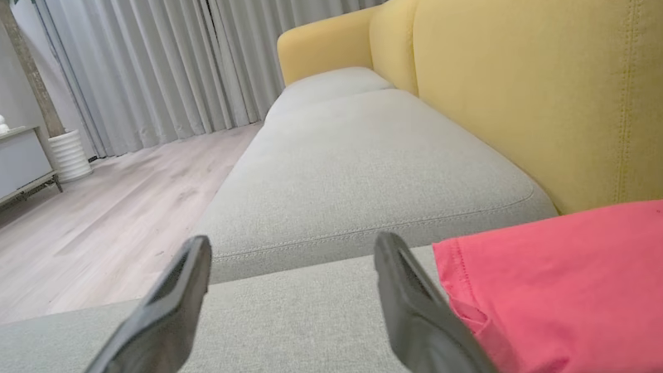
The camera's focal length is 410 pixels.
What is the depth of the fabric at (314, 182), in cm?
71.1
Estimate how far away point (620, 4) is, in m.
0.413
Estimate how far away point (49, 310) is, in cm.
129.3
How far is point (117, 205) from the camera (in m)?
2.219
